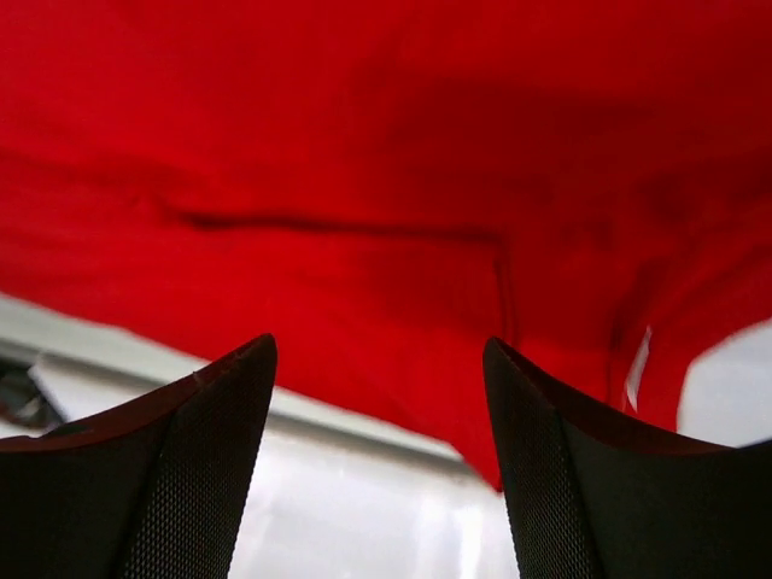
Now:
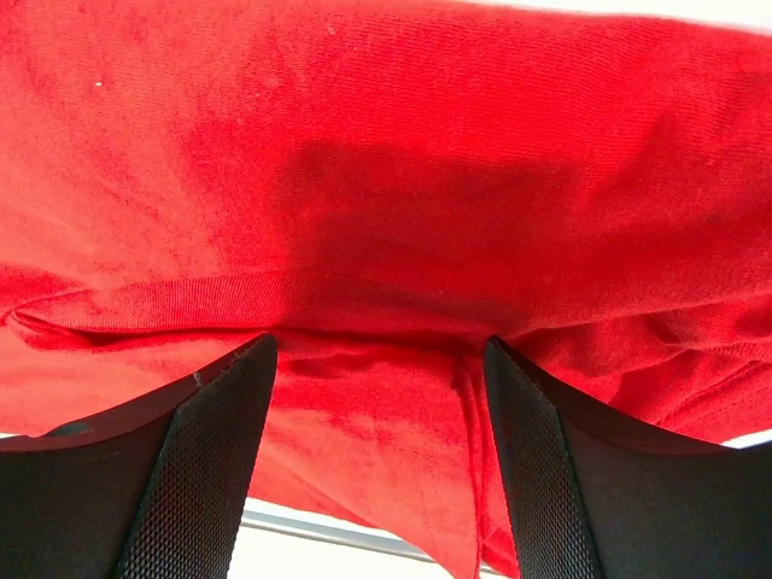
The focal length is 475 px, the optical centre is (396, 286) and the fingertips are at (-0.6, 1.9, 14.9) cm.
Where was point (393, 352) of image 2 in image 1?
[435, 247]
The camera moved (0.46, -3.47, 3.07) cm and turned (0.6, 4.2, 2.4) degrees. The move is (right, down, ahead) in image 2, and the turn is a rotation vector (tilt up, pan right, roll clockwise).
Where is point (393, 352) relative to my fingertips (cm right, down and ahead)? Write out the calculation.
In image 1: (435, 247)
Lens distortion: small
Without the rotation = (435, 247) rotated by (-0.6, -4.2, -2.4) degrees = (399, 251)
Shift in y = 251 − 352 = -101 px
Pixels from centre = 251 − 286 = -35 px
Depth = (focal length × move down − pixels from centre × move ahead) / shift = (475 × (-3.47) − (-35) × 3.07) / (-101) = (-1648.25 − (-107.45)) / (-101) = -1540.8 / (-101) = 15.3 cm
Right of the camera = (x − centre x) × depth / focal length = (393 − 396) × 15.3 / 475 = -0.1 cm
Down from the camera = (y − centre y) × depth / focal length = (352 − 286) × 15.3 / 475 = 2.1 cm
Offset = (right, down, depth) − fingertips = (-0.1, 2.1, 15.3) − (-0.6, 1.9, 14.9) = (0.5, 0.2, 0.4) cm
Is that point where the fingertips would close? yes
